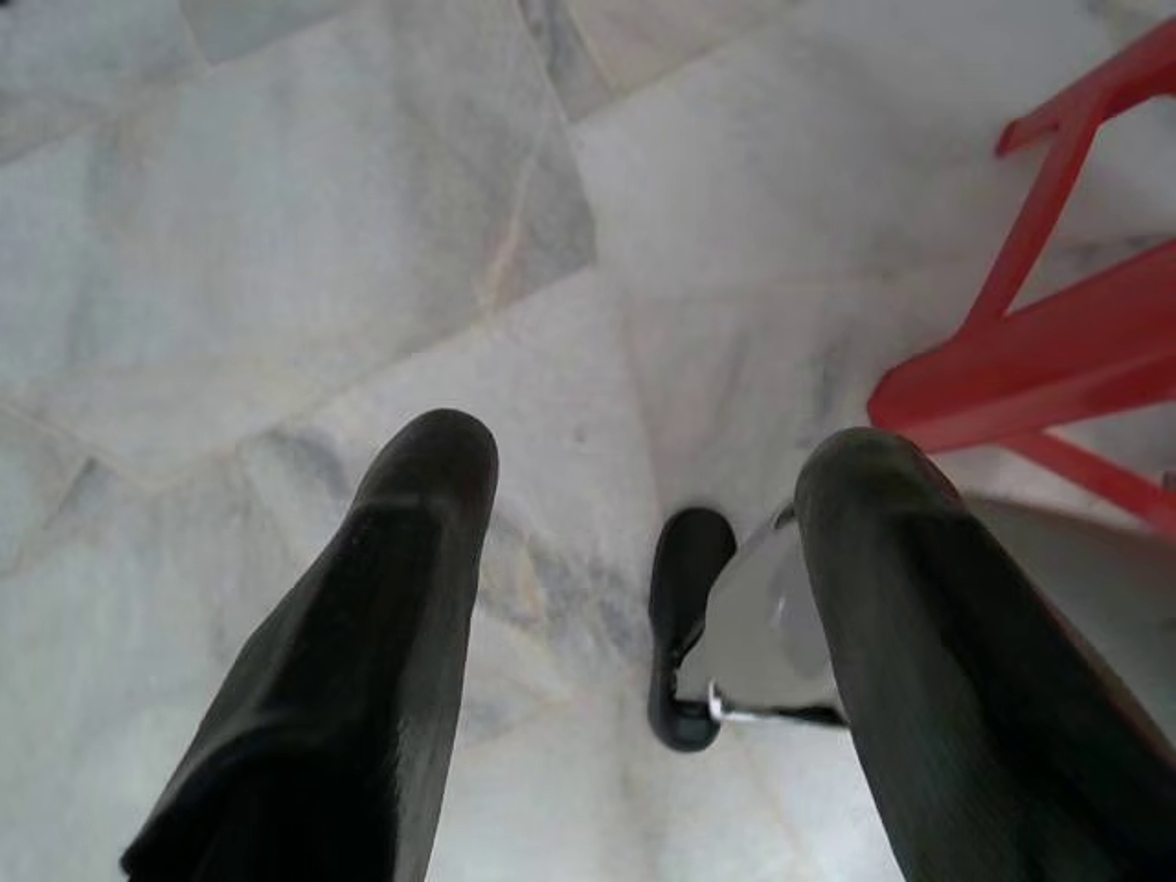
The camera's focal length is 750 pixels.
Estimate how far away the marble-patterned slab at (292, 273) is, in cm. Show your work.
Actual size ≈ 32.3 cm
Endpoints: (203, 78), (343, 384)
Apparent size = √((343 - 203)² + (384 - 78)²) = 337 px
Depth = focal length × actual size / apparent size = 750 × 32.3 / 337 = 71.9 cm
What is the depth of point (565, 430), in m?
0.657
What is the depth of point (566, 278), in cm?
67.1
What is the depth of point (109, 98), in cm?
69.2
